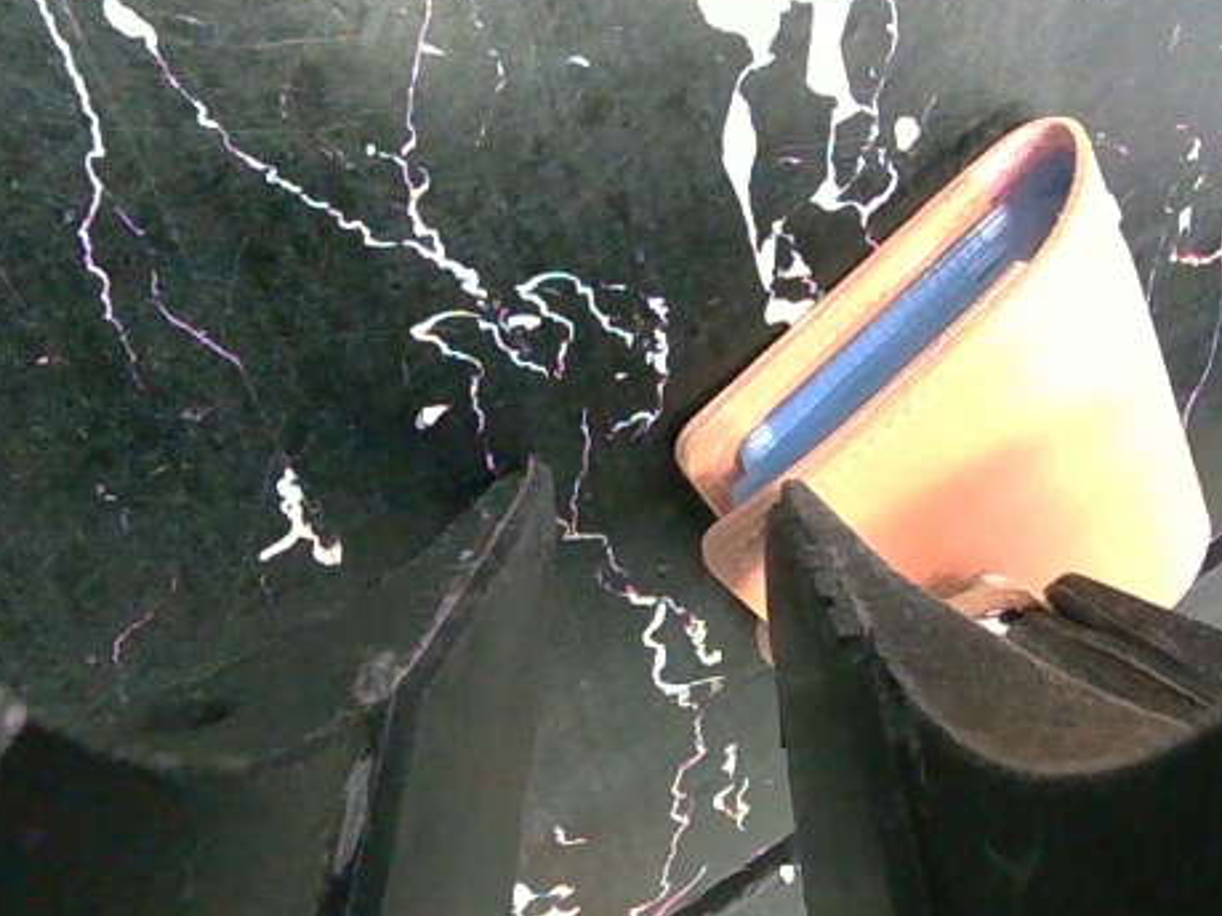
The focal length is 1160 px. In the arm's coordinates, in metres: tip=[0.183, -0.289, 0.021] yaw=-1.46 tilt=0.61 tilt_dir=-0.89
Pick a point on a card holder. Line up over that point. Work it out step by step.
Card holder: at (957, 398)
Where the gripper would land: (617, 458)
Gap right in the picture ≈ 0.042 m
Gap up in the picture ≈ 0.006 m
Picture right, in the arm's axes = (cos(yaw), sin(yaw)) = (cos(-1.46), sin(-1.46)) = (0.111, -0.994)
Picture up, in the arm's axes = (-sin(yaw), cos(yaw)) = (0.994, 0.111)
Move = gap right × picture right + gap up × picture up = 0.042 × (0.111, -0.994) + 0.006 × (0.994, 0.111) = (0.011, -0.041) m
Target = tip + move = (0.183, -0.289) + (0.011, -0.041) = (0.194, -0.330) m
Distance to move = √(0.011² + (-0.041)²) = 0.042 m
Lined up to begin with (within 0.02 m)? 0.042 ≥ 0.02, so no
